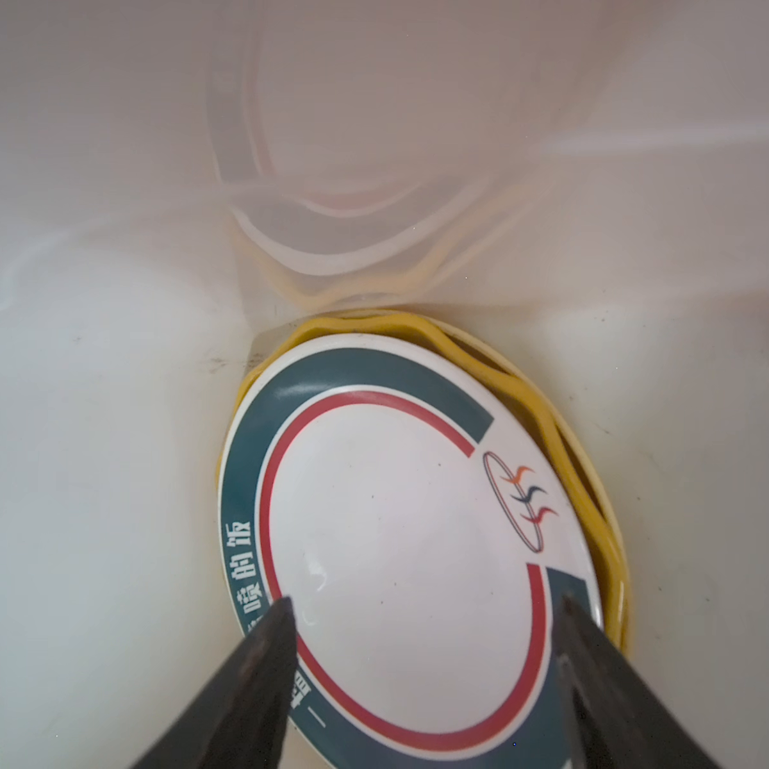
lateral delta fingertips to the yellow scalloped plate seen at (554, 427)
Right 4.6 cm.

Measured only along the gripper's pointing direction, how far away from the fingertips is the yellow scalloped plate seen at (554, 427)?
Around 5.8 cm.

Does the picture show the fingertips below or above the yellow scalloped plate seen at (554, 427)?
Below.

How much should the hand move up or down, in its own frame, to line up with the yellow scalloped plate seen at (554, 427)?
Up 0.9 cm.

